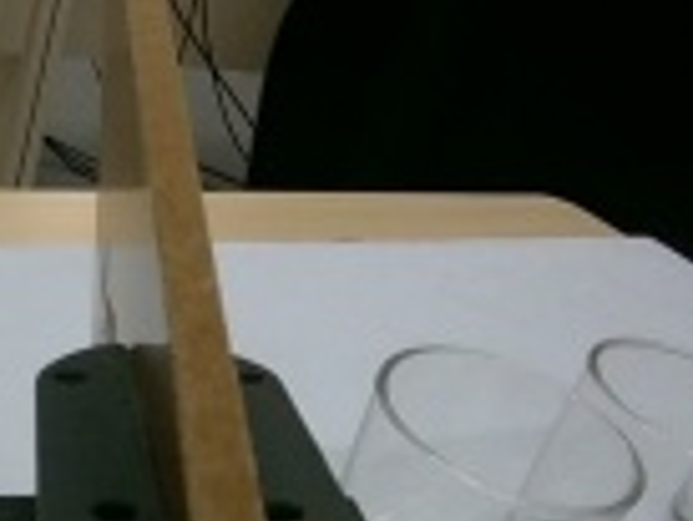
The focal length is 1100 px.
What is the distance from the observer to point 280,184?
188.8 centimetres

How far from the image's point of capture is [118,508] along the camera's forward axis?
8.2 centimetres

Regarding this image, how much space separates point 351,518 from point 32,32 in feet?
6.117

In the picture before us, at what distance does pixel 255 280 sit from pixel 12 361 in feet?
0.529

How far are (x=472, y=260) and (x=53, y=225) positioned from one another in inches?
9.42

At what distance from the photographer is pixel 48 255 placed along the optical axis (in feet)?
1.625

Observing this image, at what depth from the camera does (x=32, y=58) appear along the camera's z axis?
184.5 cm

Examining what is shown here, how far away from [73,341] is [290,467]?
0.363 metres

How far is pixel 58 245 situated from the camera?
0.546m

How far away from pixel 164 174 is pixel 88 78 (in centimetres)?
264.3

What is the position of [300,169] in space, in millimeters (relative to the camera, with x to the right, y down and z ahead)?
(-82, -150, 1886)

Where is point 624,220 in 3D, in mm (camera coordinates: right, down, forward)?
(352, -49, 1603)

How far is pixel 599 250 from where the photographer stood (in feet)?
2.435

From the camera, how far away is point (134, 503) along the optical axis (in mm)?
82

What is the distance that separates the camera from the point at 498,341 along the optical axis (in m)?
0.571

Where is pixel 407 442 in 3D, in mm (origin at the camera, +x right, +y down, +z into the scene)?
(15, 47, 291)

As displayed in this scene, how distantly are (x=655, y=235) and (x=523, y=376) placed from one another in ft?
4.170

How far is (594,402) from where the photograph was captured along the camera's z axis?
350 millimetres
